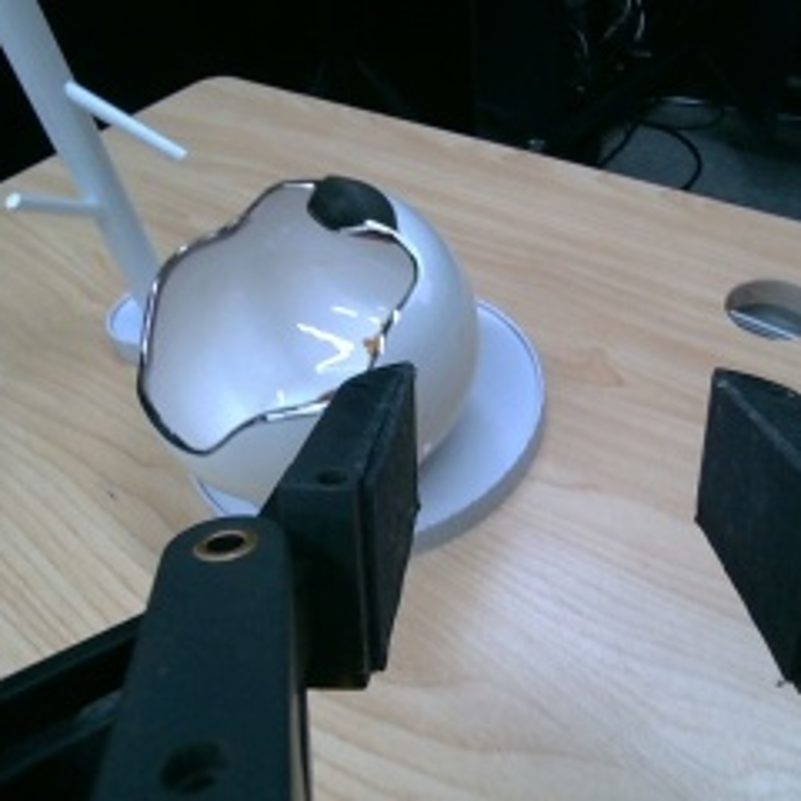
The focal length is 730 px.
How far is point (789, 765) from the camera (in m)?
0.232
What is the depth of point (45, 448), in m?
0.354
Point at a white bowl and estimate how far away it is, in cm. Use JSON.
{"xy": [318, 292], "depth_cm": 32.5}
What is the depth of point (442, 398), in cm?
26.2
